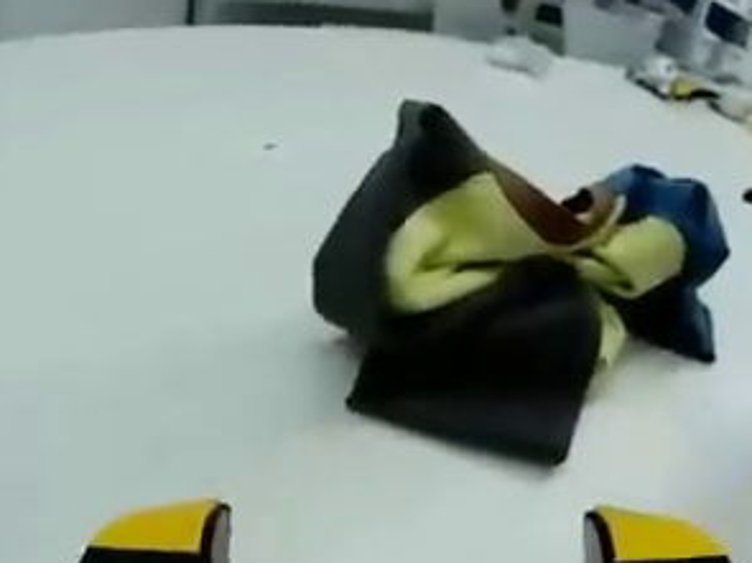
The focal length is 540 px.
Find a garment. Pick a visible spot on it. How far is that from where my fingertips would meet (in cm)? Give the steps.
Where the fingertips would meet: at (405, 479), depth ≈ 12.4 cm
Garment: at (488, 296), depth ≈ 25.1 cm
Forward = object depth - fingertip depth = 25.1 - 12.4 = 12.7 cm
Right of the fingertips ≈ 3.6 cm
Down from the fingertips ≈ -3.8 cm
Distance = √(forward² + right² + down²) = √(12.7² + 3.6² + (-3.8)²) = 13.7 cm
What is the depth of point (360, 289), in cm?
23.0
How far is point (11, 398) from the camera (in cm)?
19.0
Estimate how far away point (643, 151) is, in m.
0.700
